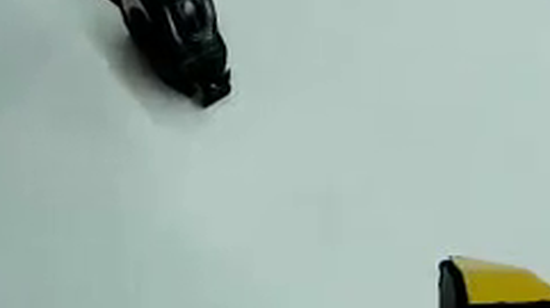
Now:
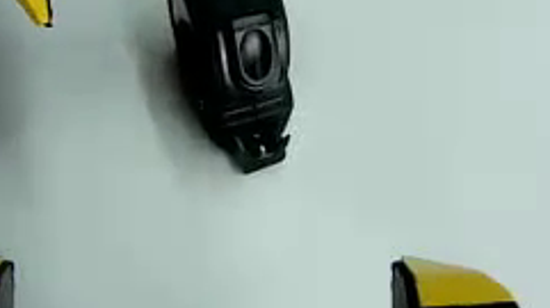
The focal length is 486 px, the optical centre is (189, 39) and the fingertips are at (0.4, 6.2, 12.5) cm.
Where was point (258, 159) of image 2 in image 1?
[212, 94]
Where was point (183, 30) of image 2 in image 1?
[135, 17]
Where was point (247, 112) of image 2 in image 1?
[196, 60]
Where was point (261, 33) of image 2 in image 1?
out of view
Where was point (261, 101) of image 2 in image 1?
[204, 49]
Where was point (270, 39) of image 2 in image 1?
[200, 3]
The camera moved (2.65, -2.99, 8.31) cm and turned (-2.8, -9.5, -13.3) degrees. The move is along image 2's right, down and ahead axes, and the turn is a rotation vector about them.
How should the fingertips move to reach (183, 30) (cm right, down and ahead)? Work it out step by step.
Match in image 1: (135, 17)
Lens distortion: small
Corrected for the turn = (135, 17) rotated by (2.8, 9.5, 13.3) degrees = (224, -9)
Shift in x = 224 - 183 = 41 px
Pixels from centre = 224 - 189 = 35 px
Depth = (focal length · move right - pixels from centre · move ahead) / shift = (486 · 2.65 - 35 · 8.31) / 41 = (1287.9 - 290.85) / 41 = 997.05 / 41 = 24.3 cm
Right of the camera = (x - centre x) · depth / focal length = (183 - 189) · 24.3 / 486 = -0.3 cm
Down from the camera = (y - centre y) · depth / focal length = (30 - 39) · 24.3 / 486 = -0.5 cm
Offset = (right, down, depth) - fingertips = (-0.3, -0.5, 24.3) - (0.4, 6.2, 12.5) = (-0.7, -6.7, 11.8) cm
If I closed now, would that point be between the fingertips? no
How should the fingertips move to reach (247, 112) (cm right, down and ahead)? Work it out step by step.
Match in image 1: (196, 60)
Lens distortion: small
Corrected for the turn = (196, 60) rotated by (2.8, 9.5, 13.3) degrees = (274, 47)
Shift in y = 47 - 112 = -65 px
Pixels from centre = 47 - 39 = 8 px
Depth = (focal length · move down - pixels from centre · move ahead) / shift = (486 · (-2.99) - 8 · 8.31) / (-65) = (-1453.14 - 66.48) / (-65) = -1519.62 / (-65) = 23.4 cm
Right of the camera = (x - centre x) · depth / focal length = (247 - 189) · 23.4 / 486 = 2.8 cm
Down from the camera = (y - centre y) · depth / focal length = (112 - 39) · 23.4 / 486 = 3.5 cm
Offset = (right, down, depth) - fingertips = (2.8, 3.5, 23.4) - (0.4, 6.2, 12.5) = (2.4, -2.7, 10.9) cm
If I closed now, would that point be between the fingertips? no
